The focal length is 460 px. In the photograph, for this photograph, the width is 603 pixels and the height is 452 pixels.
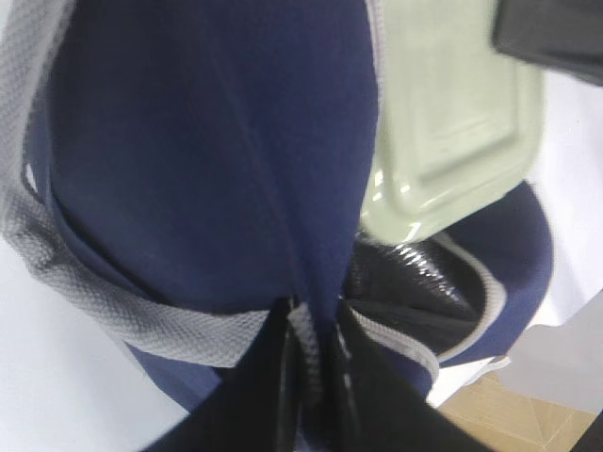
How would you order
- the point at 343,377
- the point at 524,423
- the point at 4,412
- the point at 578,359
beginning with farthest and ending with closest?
the point at 524,423
the point at 578,359
the point at 4,412
the point at 343,377

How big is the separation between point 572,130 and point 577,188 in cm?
6.5

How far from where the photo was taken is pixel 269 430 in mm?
66

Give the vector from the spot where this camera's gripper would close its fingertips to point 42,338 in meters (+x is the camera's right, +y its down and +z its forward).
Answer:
(-0.144, 0.039, 0.137)

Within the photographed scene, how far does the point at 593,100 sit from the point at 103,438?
0.593 m

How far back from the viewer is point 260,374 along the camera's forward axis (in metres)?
0.082

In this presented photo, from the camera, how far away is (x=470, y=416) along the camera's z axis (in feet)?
4.765

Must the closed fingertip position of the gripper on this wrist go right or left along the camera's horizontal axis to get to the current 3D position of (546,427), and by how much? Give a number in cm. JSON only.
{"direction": "right", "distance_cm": 70.3}

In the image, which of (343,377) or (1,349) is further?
(1,349)

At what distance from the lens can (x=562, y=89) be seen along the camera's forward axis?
51.4 centimetres

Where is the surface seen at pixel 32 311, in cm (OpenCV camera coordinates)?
(-14.7, 5.5, 25.6)

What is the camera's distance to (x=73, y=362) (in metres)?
0.264

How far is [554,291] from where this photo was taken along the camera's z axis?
48.6cm

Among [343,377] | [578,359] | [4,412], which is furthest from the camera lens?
[578,359]

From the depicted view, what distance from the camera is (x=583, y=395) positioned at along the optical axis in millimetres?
995

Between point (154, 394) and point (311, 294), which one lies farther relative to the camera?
point (154, 394)

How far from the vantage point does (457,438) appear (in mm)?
63

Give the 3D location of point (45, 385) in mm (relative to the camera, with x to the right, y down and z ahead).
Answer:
(-140, 96, 256)

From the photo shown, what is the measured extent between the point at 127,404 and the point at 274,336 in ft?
0.738

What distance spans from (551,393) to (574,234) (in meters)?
0.783

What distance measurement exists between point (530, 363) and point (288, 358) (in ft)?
3.912

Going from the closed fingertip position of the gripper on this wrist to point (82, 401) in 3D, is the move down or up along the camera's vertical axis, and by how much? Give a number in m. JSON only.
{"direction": "down", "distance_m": 0.076}

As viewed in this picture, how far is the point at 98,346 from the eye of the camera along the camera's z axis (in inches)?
10.68

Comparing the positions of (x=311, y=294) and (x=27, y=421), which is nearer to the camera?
(x=311, y=294)

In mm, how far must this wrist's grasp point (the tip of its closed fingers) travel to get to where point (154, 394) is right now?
205

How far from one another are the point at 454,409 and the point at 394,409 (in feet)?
5.048

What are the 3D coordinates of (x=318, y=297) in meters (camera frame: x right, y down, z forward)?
(0.004, 0.018, 0.096)
